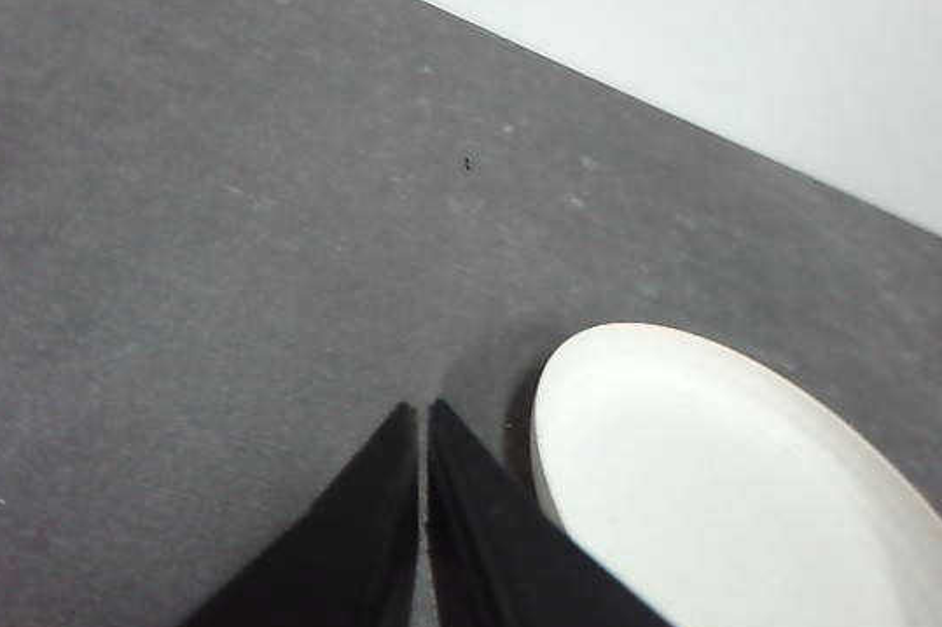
Q1. Estimate how much forward motion is left before the fingertips draw even with the white plate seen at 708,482.
A1. 17.1 cm

Q2. What translation, sideways and vertical only, points the jaws at the white plate?
A2. right by 11.8 cm, down by 14.3 cm

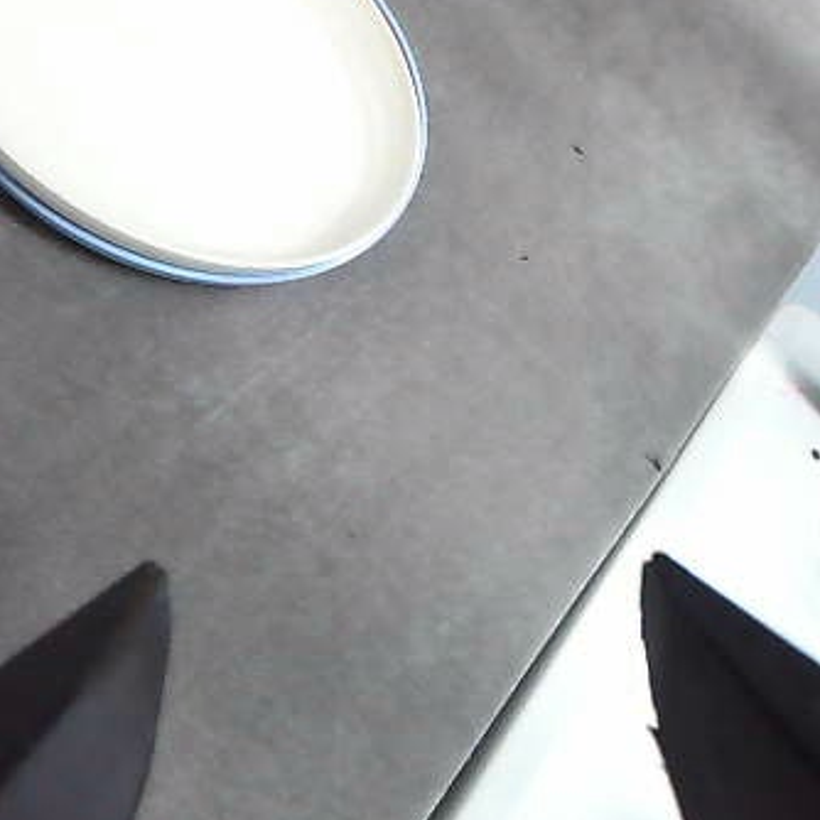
Q3. Estimate how much forward motion is left before the fingertips draw even with the white plate seen at 163,52.
A3. 35.3 cm

Q4. What translation, sideways and vertical only, points the jaws at the white plate seen at 163,52?
A4. left by 10.0 cm, up by 1.6 cm

